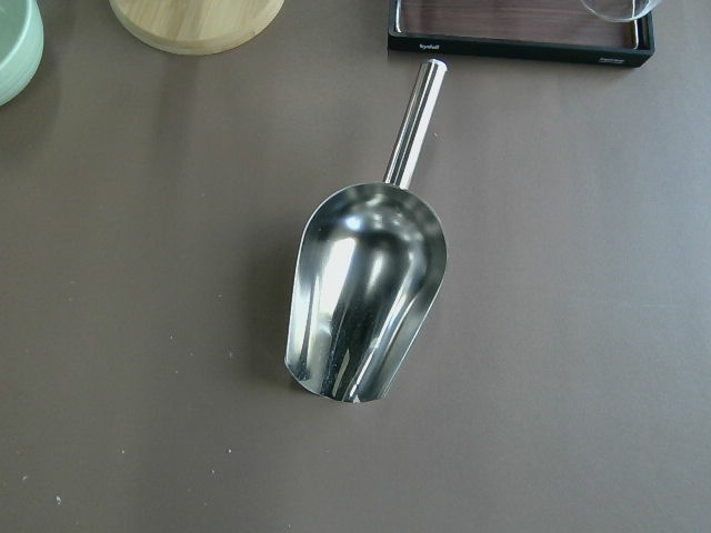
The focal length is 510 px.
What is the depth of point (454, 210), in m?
0.384
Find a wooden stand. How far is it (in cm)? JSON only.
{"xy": [179, 27], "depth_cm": 40.4}
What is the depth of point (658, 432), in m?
0.349
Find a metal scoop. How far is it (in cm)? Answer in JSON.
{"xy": [371, 261], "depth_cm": 35.1}
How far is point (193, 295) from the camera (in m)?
0.365
